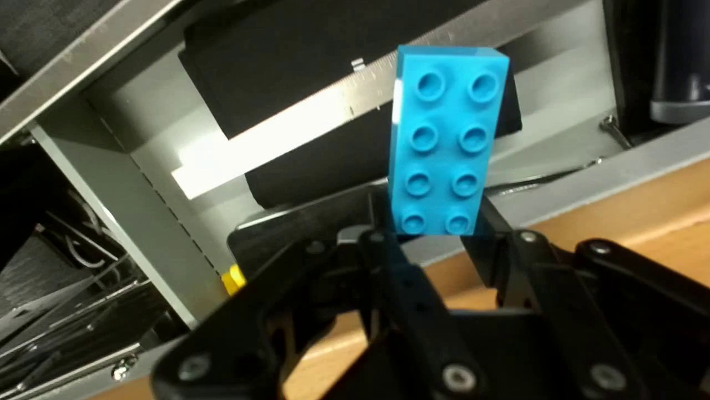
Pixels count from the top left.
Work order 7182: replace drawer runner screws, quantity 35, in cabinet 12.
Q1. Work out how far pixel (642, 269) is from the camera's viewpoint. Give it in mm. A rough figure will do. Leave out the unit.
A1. 110

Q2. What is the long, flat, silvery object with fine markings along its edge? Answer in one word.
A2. Ruler

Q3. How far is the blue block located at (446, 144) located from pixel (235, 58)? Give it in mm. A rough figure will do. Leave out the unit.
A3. 218

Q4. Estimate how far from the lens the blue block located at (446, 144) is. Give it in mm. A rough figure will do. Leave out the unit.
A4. 140

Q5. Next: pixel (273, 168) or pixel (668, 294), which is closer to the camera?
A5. pixel (668, 294)

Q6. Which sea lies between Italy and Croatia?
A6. The Adriatic Sea lies between Italy and Croatia.

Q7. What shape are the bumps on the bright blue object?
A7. Round, with hollow centres

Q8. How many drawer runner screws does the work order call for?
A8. The work order calls for 35 screws.

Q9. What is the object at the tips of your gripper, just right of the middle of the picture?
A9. A toy building brick

